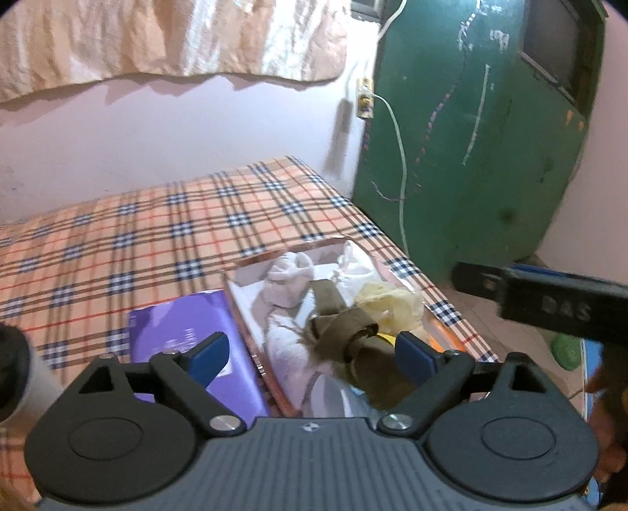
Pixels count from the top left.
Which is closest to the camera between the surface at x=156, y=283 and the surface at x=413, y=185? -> the surface at x=156, y=283
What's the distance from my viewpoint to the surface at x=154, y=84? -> 683 mm
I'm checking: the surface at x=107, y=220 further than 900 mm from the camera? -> no
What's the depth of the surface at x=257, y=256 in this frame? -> 351 mm
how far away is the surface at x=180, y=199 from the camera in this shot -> 486 mm
